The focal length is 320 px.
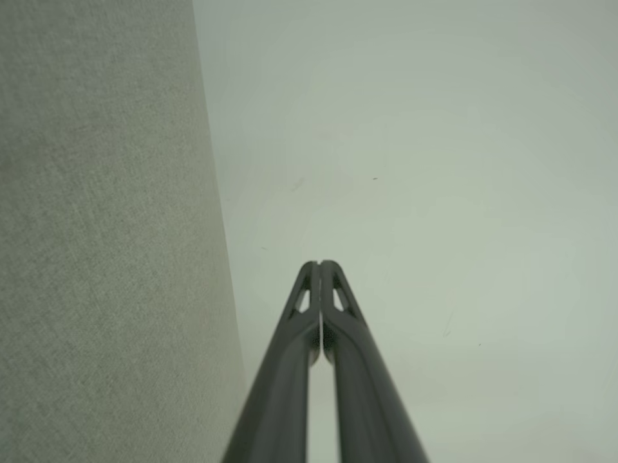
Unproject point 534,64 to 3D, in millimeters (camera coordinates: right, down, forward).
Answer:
(420, -311, 570)

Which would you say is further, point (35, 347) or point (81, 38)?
point (81, 38)

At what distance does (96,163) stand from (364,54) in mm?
534

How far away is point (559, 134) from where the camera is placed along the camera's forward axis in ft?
2.040

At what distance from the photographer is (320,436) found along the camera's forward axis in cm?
105.3

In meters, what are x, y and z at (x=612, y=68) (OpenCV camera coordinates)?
(0.532, -0.287, 0.522)

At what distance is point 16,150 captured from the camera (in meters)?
0.124

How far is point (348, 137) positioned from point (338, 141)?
22 millimetres

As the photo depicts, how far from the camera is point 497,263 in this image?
2.538 ft

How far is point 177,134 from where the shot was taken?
0.270 m

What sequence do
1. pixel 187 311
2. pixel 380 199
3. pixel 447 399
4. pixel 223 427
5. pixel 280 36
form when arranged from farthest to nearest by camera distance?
pixel 447 399, pixel 380 199, pixel 280 36, pixel 223 427, pixel 187 311

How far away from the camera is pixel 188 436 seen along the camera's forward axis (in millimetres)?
274

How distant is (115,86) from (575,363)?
3.805 ft

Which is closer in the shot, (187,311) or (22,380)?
(22,380)

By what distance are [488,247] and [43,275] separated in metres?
0.832

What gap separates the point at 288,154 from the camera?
64.9 cm

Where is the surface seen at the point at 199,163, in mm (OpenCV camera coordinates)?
(-110, -69, 322)

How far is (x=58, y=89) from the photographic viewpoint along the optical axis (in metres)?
0.145

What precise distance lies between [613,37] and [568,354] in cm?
75.5

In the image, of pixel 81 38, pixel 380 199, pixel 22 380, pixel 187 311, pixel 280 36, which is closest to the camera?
pixel 22 380

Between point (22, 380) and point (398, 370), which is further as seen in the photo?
point (398, 370)

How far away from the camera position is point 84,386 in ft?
0.511

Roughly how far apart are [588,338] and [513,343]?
178mm
